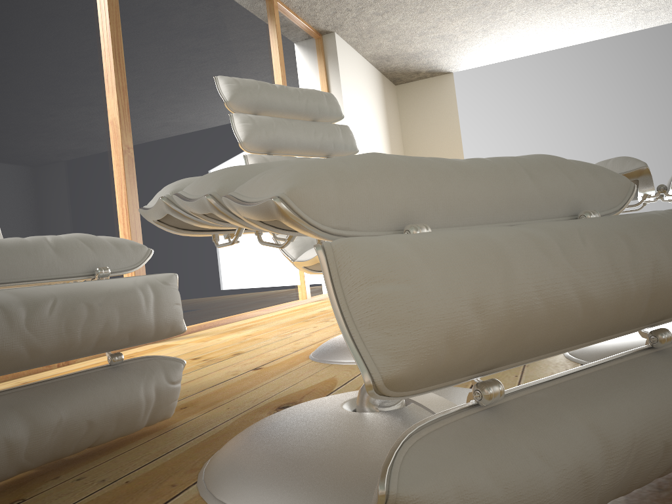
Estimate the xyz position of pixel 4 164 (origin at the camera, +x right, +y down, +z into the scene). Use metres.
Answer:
(-1.25, -0.27, 2.20)

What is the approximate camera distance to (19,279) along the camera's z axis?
96 cm

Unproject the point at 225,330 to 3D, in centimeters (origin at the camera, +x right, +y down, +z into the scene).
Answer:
(-58, 50, 303)

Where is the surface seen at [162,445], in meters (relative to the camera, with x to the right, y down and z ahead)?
(-0.30, 0.37, 1.02)

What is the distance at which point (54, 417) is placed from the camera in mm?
903

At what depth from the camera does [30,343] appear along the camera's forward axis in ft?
2.82

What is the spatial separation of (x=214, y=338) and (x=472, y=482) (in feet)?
7.72

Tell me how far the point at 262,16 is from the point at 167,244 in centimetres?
224

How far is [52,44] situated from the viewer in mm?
2488

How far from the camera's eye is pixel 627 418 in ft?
1.79

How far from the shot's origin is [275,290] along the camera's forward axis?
4072mm

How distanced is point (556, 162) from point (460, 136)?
6621mm

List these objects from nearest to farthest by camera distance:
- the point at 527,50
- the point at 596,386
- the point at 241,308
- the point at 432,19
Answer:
the point at 596,386, the point at 241,308, the point at 432,19, the point at 527,50

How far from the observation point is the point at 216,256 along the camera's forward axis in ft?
11.3

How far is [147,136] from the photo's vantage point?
9.83ft

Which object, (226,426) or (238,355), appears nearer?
(226,426)

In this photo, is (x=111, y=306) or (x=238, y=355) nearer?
(x=111, y=306)

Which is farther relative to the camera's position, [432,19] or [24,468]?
[432,19]

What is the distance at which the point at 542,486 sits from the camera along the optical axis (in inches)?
18.1

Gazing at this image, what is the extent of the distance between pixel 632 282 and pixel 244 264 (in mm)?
3286

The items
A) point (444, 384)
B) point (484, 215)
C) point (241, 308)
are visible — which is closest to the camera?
point (444, 384)

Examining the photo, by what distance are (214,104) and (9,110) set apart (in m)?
1.52

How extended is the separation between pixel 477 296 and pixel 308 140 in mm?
1700
